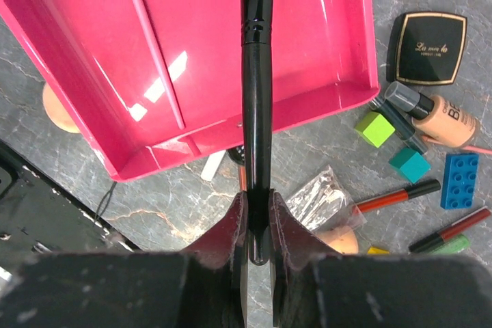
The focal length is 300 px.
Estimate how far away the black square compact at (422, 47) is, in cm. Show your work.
Real size ≈ 6.8 cm
Endpoints: (389, 43), (462, 53)
Size in the image = √((462 − 389)² + (53 − 43)²) = 74 px
Distance from the camera = focal length × real size ÷ size in the image = 300 × 6.8 ÷ 74 = 27.6 cm
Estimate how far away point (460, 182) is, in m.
0.328
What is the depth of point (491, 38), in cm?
29.7
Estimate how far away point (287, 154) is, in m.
0.317
